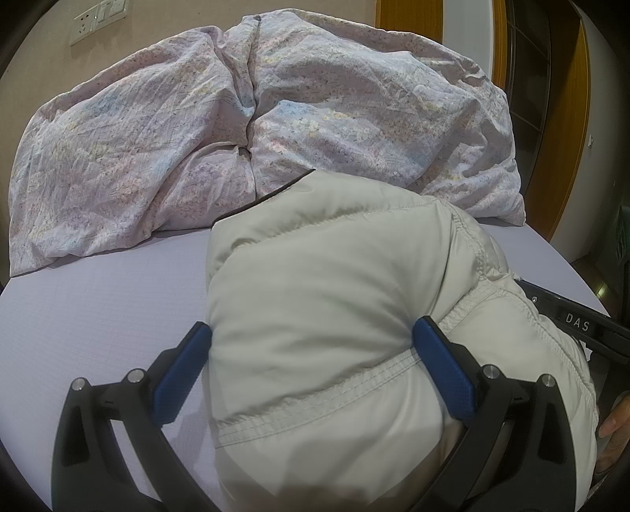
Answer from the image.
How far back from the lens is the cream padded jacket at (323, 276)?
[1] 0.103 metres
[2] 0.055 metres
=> 1
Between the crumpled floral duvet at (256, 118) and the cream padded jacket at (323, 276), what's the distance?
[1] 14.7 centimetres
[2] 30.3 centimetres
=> 2
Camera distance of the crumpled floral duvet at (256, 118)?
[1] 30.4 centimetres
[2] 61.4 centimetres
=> 1
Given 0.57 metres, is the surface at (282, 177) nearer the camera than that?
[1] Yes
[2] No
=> 1
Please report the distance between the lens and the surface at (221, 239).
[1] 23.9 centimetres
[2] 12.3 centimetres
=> 2
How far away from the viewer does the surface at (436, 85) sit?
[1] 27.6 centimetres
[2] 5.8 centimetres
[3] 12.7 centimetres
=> 1
